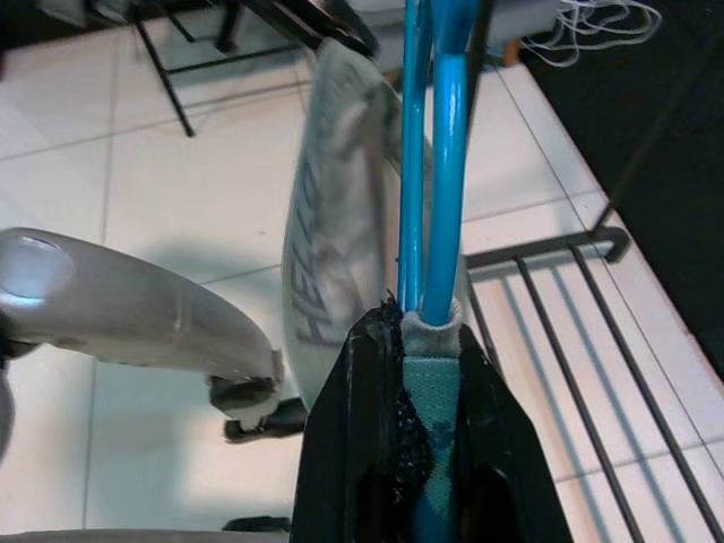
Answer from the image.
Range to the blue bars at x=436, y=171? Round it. Roughly 7 centimetres
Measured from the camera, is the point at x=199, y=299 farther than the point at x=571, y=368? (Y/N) N
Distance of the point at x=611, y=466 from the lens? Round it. Roughly 71 centimetres
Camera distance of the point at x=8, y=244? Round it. Roughly 32 centimetres
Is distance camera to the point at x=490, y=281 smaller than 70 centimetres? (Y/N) N
